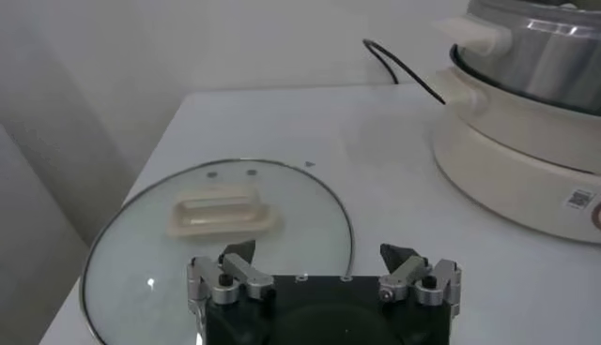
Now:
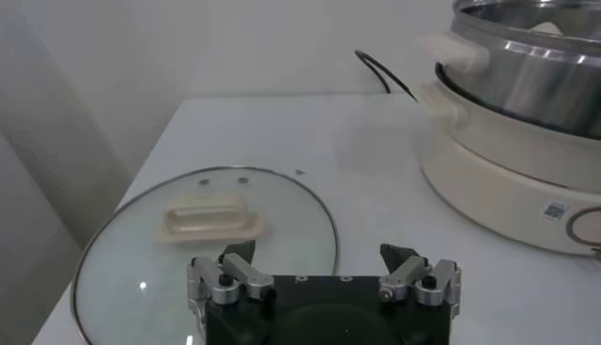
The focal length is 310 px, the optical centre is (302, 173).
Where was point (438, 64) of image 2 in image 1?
[454, 48]
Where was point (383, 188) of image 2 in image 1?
[396, 179]
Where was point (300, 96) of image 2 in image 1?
[306, 88]
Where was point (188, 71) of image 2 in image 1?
[192, 64]
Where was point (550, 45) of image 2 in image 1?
[577, 21]
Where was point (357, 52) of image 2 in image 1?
[365, 41]
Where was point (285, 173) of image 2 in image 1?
[294, 165]
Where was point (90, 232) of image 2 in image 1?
[96, 230]
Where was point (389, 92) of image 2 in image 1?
[397, 83]
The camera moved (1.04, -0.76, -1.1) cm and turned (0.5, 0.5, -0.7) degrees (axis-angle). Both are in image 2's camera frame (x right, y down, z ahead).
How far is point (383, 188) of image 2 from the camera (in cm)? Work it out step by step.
Same point in image 1: (396, 179)
Lens distortion: small
Corrected for the turn = (396, 179) rotated by (-0.5, -0.5, 0.7) degrees = (393, 183)
Shift in x = 393 - 383 = 10 px
Pixels from centre = 393 - 302 = 91 px
Depth = (focal length * move right - pixels from centre * move ahead) / shift = (310 * 1.04 - 91 * (-1.1)) / 10 = (322.4 - (-100.1)) / 10 = 422.5 / 10 = 42.2 cm
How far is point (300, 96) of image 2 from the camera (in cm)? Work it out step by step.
Same point in image 1: (306, 88)
Lens distortion: small
Corrected for the turn = (306, 88) rotated by (-0.5, -0.5, 0.7) degrees = (304, 91)
Shift in y = 91 - 96 = -5 px, too small to triangulate
Depth ≈ 65.1 cm
